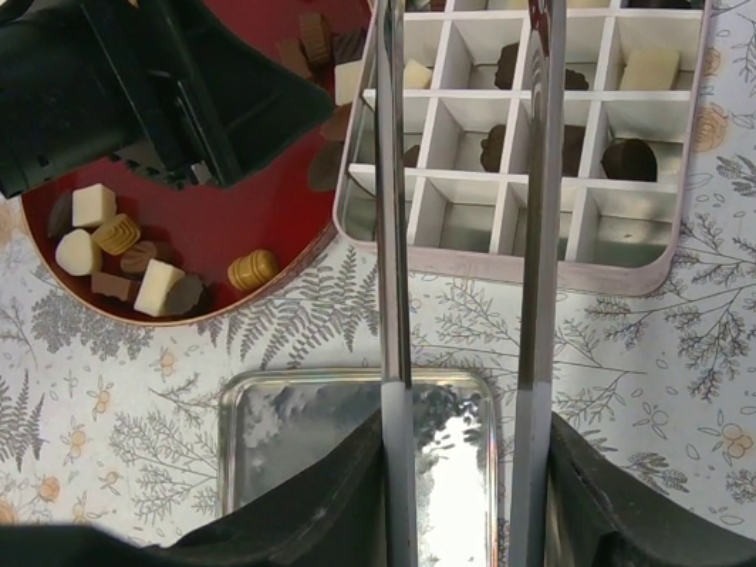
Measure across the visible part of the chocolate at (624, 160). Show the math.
Actual span ≈ 2.7 cm
Edges: (603, 160), (655, 160)
Apparent span = 655 − 603 = 52 px
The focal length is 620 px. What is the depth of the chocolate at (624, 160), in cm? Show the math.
Depth = focal length × actual span ÷ apparent span = 620 × 2.7 ÷ 52 = 32.2 cm
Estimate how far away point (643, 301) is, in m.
0.341
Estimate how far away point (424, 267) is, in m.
0.363
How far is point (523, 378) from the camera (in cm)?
11.7
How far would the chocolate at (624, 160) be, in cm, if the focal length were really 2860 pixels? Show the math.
Depth = focal length × actual span ÷ apparent span = 2860 × 2.7 ÷ 52 = 148.5 cm
